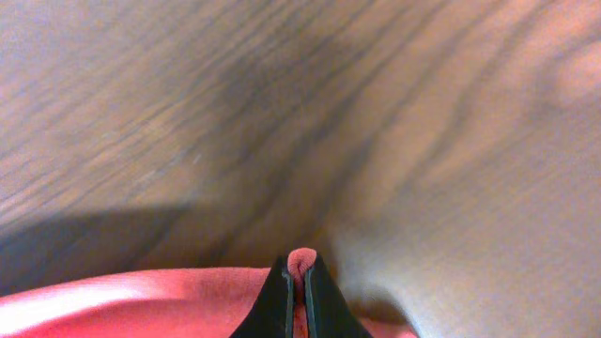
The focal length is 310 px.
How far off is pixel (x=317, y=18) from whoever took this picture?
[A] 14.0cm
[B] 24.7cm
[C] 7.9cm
[A] 14.0cm
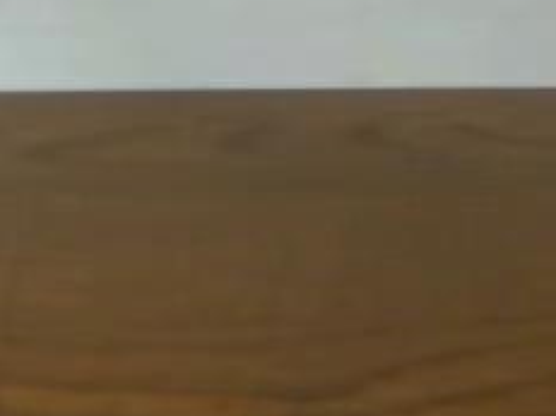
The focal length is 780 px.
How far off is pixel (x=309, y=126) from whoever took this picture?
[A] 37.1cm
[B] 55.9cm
[B] 55.9cm
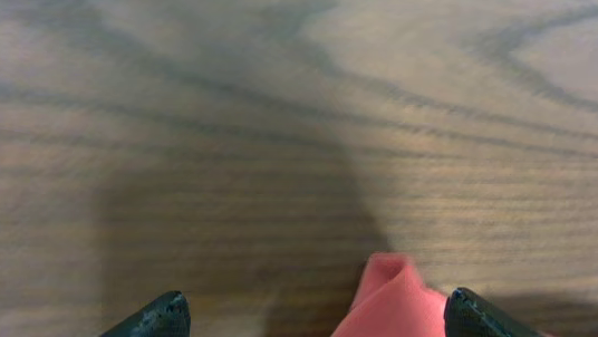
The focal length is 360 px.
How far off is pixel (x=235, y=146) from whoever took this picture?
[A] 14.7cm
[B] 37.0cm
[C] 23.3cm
[A] 14.7cm
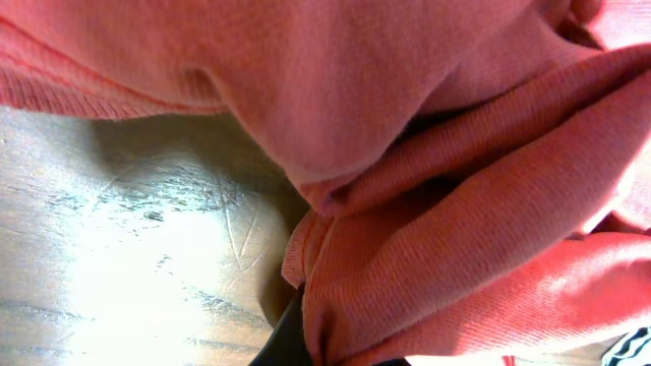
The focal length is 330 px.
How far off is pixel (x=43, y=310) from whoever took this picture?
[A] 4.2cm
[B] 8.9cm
[B] 8.9cm
